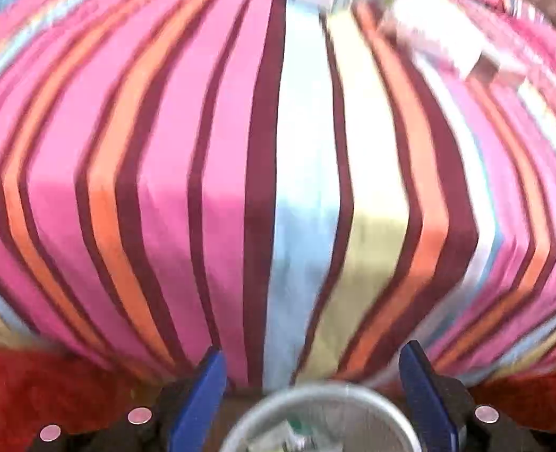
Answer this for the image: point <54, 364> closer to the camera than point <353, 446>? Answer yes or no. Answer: Yes
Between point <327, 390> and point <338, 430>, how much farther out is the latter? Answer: 12.0 cm
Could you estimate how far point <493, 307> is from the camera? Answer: 19.7 cm
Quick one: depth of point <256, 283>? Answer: 17.7 cm
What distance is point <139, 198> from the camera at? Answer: 15.0 cm
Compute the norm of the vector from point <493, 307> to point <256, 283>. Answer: 17.2 cm
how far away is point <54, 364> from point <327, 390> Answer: 29.5 cm
